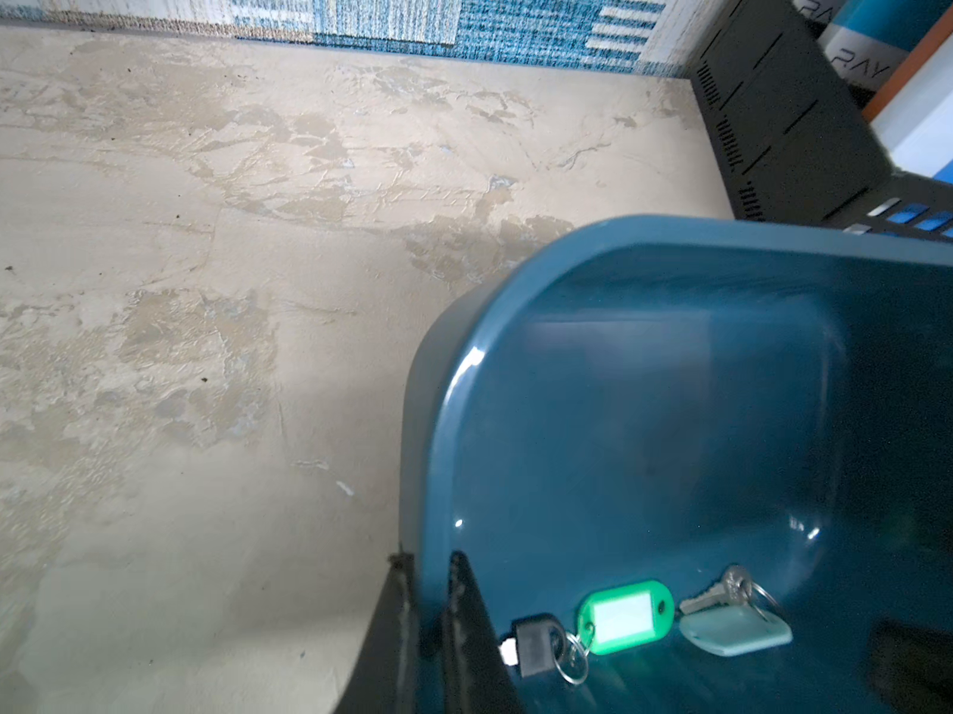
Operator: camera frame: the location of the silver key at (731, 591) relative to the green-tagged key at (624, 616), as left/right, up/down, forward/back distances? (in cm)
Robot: 5.8 cm right, then 0.1 cm up, then 1.6 cm forward.
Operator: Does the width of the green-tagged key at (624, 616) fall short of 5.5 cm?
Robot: Yes.
